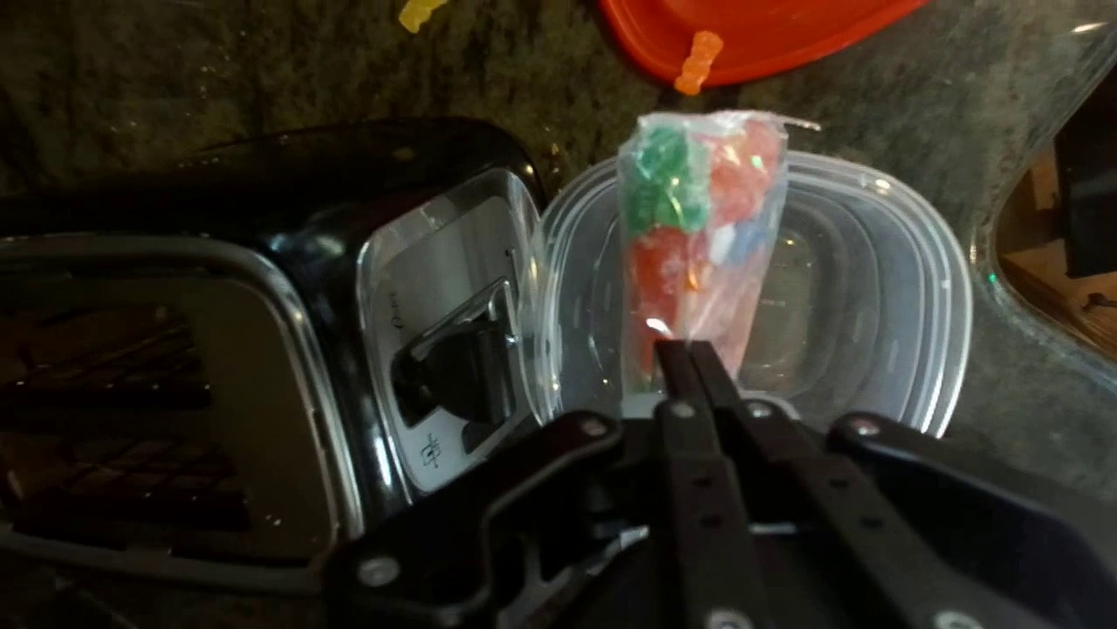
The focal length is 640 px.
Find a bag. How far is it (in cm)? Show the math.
Location: (697, 219)
Edge pixels: (652, 341), (728, 111)
Apparent span = √((728 − 652)² + (341 − 111)²) = 242 px
Real span ≈ 6.4 cm
Distance = focal length × real span / apparent span = 640 × 6.4 / 242 = 16.9 cm
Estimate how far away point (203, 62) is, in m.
0.377
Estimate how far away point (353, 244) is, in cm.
20.6
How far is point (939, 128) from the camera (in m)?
0.284
